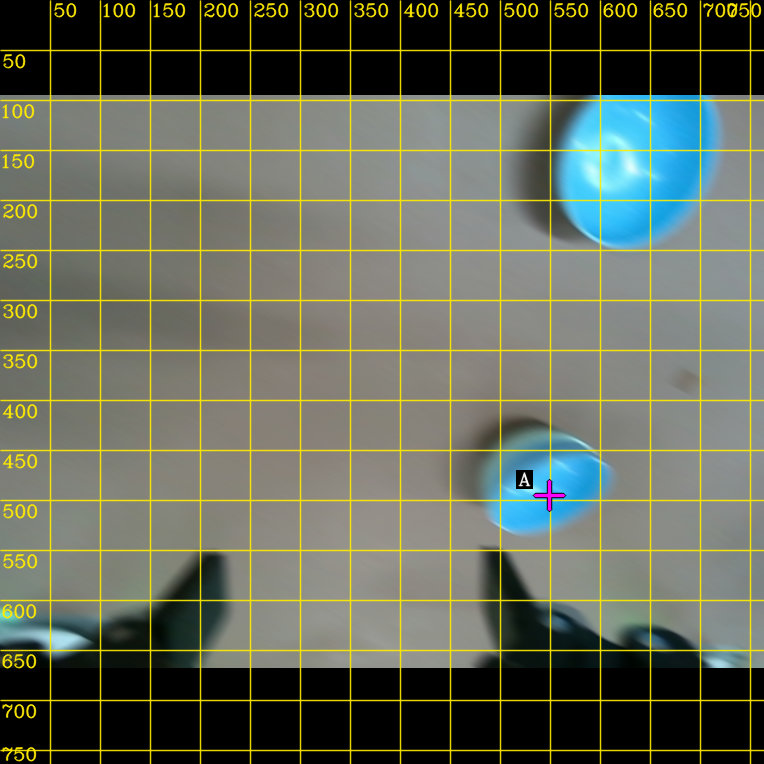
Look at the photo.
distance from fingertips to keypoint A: 0.432 m
